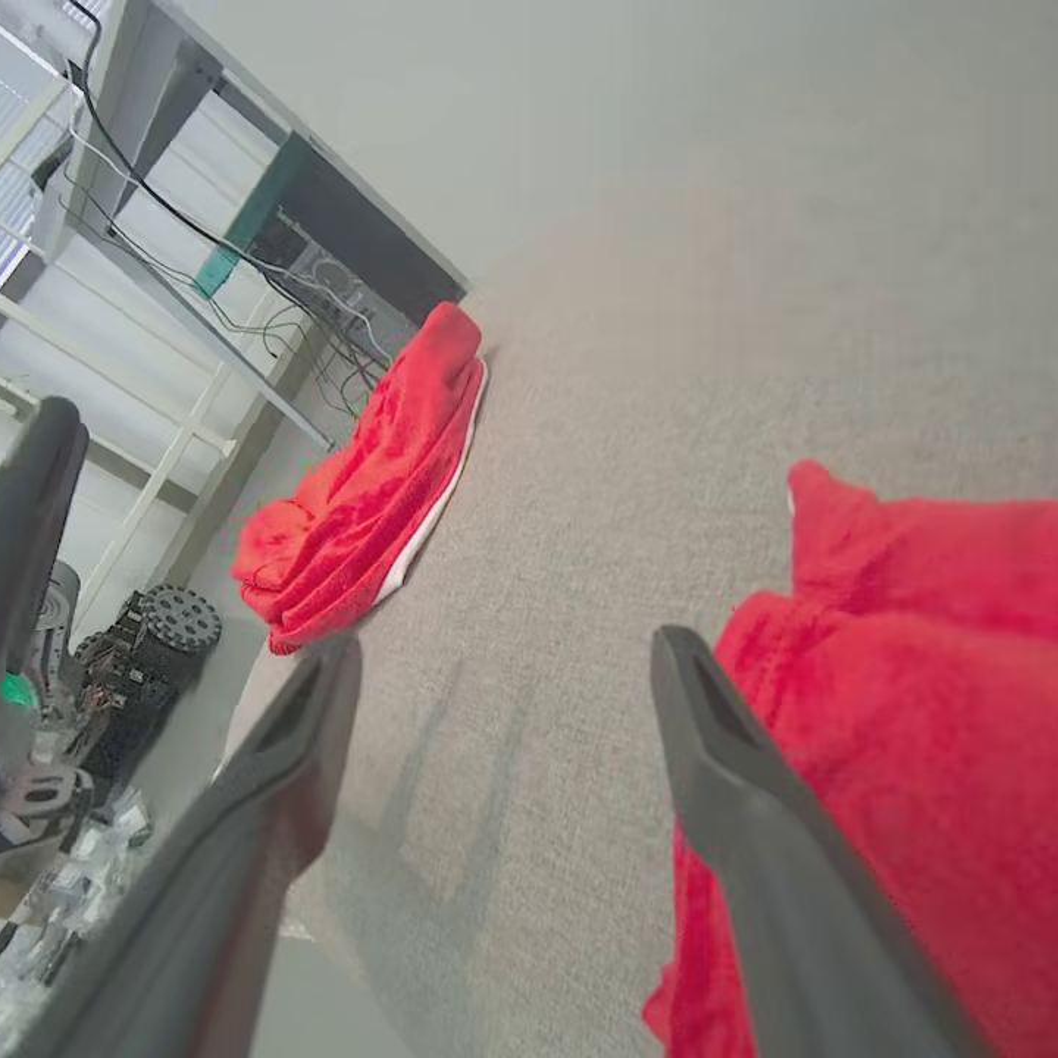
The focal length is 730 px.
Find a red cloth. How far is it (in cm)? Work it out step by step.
Pixel: (319, 541)
Endpoints: (263, 616), (484, 366)
Size in the image = √((484 - 263)² + (616 - 366)²) = 334 px
Physical size ≈ 19.8 cm
Distance = focal length · physical size / size in the image = 730 · 19.8 / 334 = 43.3 cm
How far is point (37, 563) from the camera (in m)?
0.179
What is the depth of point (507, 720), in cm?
26.6
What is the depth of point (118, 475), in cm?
251.7
